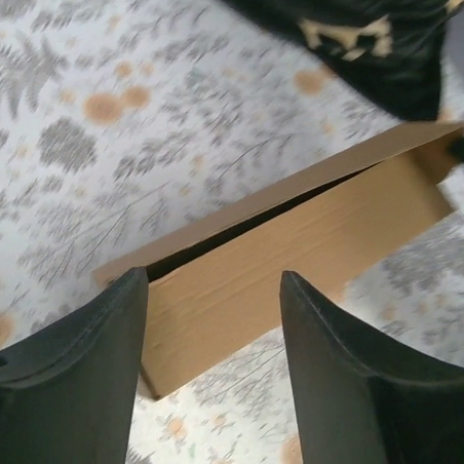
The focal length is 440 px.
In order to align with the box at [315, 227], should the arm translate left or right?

right

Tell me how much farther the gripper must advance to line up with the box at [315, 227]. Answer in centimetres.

around 10.6 cm

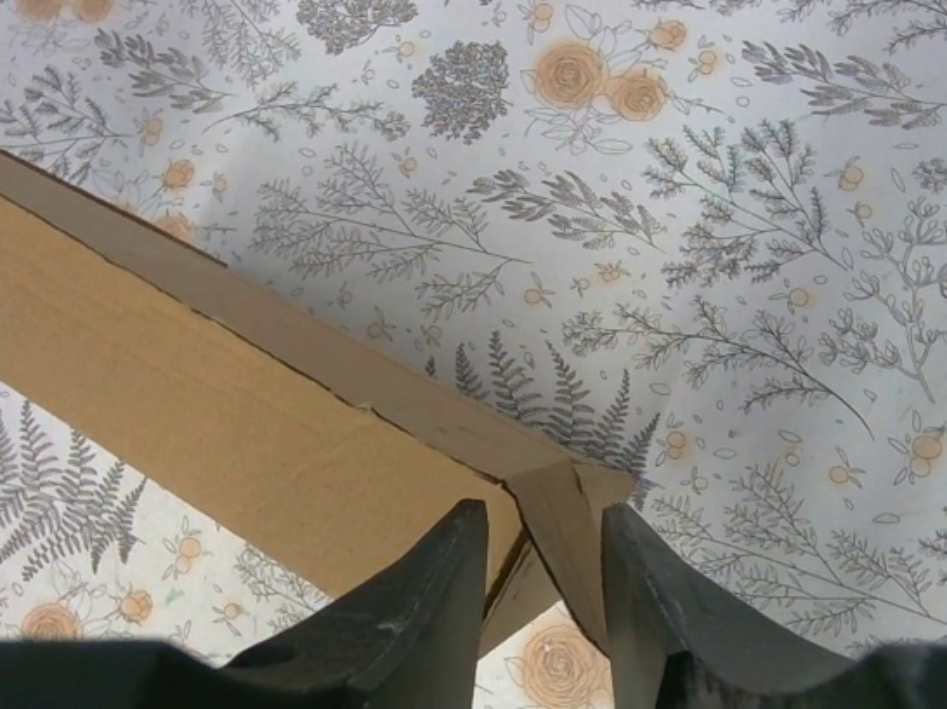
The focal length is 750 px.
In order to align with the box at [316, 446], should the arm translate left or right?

left

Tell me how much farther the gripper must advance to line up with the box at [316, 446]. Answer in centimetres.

around 4.4 cm

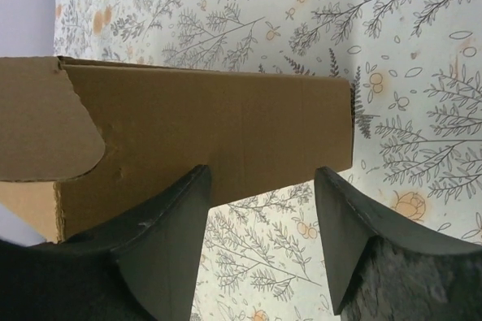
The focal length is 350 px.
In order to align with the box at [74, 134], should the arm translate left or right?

left

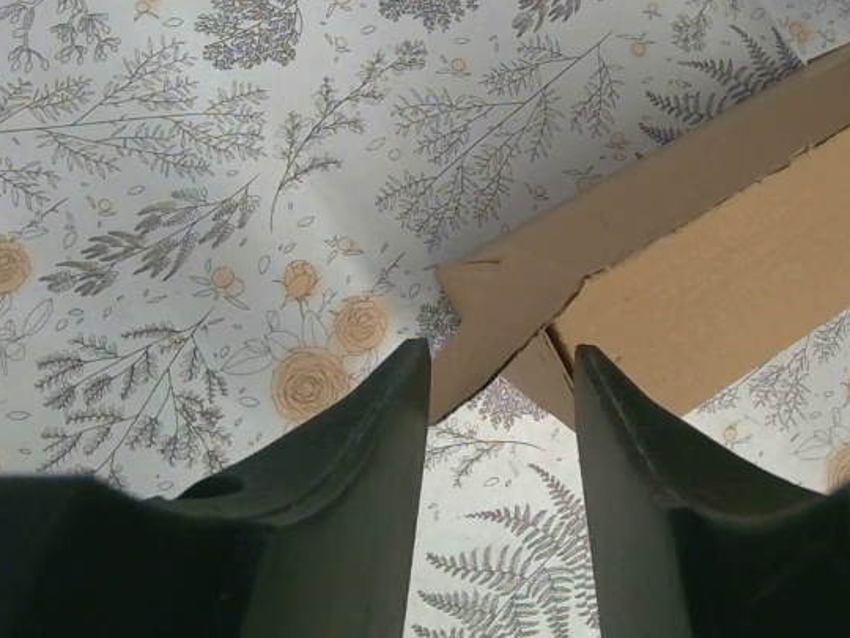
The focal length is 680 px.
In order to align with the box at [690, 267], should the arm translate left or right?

right

